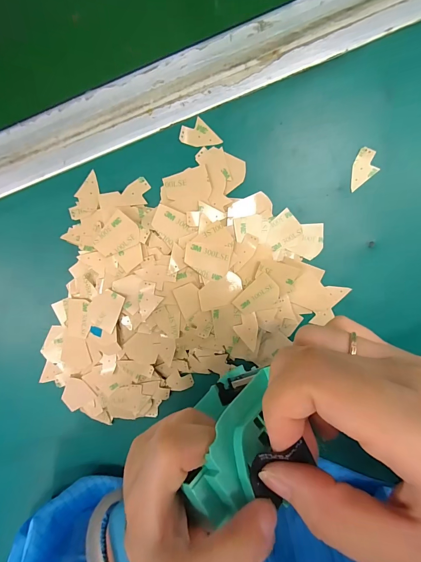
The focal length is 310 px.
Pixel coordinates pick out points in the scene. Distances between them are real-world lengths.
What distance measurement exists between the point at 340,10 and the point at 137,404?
289mm

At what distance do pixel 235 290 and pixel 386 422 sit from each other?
12.5 cm

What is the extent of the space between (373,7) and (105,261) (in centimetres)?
22.5

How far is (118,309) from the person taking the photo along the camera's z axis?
20.7cm

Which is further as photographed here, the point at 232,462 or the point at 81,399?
the point at 81,399

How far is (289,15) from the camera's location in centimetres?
18.5

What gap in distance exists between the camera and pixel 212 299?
0.667 feet

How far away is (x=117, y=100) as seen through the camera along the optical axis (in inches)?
7.76

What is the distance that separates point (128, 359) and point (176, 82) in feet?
0.61

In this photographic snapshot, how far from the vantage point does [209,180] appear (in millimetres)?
199

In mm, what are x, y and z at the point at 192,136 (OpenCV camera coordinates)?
(-11, -92, 196)

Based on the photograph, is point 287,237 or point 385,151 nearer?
point 287,237

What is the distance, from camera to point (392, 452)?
0.09m

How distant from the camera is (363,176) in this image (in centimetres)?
19.9

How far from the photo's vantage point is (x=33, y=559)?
195 mm

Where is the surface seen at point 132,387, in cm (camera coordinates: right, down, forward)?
(-5.7, 7.9, 22.6)

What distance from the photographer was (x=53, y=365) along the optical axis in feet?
0.76

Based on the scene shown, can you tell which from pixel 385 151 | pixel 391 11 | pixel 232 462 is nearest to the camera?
pixel 232 462

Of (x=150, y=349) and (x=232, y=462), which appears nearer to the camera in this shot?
(x=232, y=462)

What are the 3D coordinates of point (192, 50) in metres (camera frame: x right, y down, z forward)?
(-0.011, -0.143, 0.190)

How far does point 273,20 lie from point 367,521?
0.825 feet

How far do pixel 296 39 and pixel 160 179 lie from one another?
4.61 inches

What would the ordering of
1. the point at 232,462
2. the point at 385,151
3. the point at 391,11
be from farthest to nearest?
the point at 385,151, the point at 391,11, the point at 232,462
